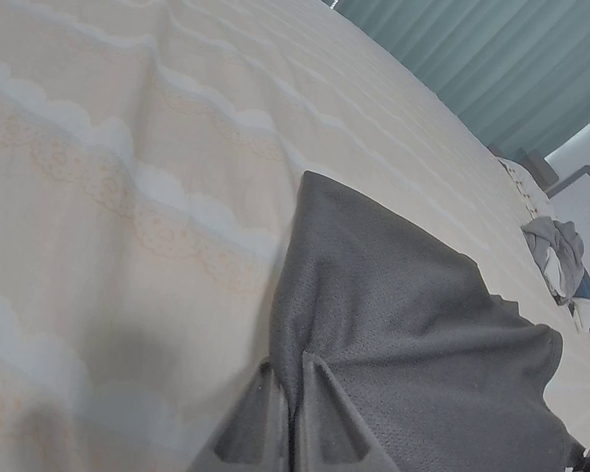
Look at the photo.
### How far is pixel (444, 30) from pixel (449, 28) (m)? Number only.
0.027

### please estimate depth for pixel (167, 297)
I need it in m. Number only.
0.084

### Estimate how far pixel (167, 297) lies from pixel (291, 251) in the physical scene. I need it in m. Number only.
0.056

